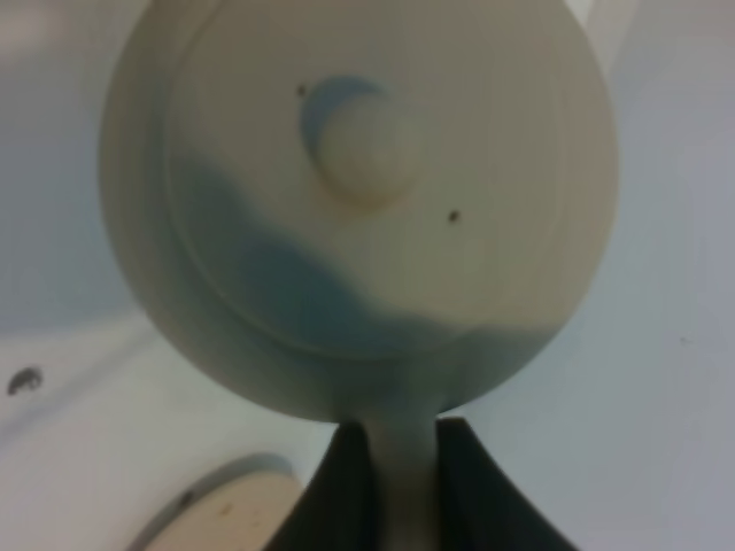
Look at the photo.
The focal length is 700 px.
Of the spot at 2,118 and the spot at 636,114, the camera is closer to the spot at 2,118.
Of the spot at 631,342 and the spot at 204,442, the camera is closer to the spot at 204,442.
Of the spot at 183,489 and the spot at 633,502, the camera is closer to the spot at 183,489.
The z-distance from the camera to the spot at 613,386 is 406 mm.
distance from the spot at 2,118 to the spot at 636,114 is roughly 308 mm
